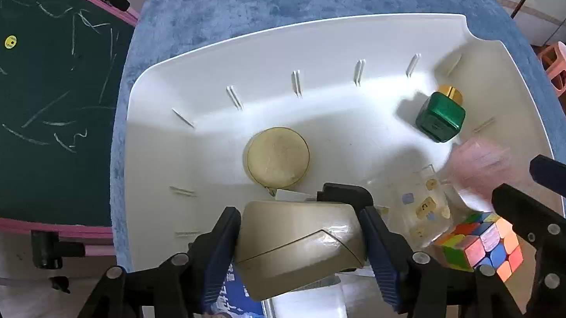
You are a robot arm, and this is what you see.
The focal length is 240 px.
In a top-to-bottom list of what's in the photo, would the gold cap located at [451, 93] be placed ahead of the blue card located at [239, 315]?
[A] yes
[B] no
Answer: A
With x increasing rightward, is the step dx from the image centre to the cube located at [488, 248] positive?
[A] yes
[B] no
Answer: A
To approach the blue card located at [239, 315] from the side away from the cube located at [488, 248], do I come in from the right or left, in the camera view?
[A] right
[B] left
Answer: B
